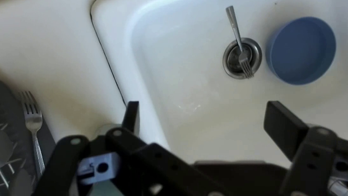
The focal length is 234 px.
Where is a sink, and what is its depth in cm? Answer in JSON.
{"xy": [177, 61], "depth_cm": 54.5}
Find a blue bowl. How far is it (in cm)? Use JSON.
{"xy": [303, 50], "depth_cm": 59.1}
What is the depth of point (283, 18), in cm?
57.5
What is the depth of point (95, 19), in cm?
37.3
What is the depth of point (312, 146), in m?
0.097
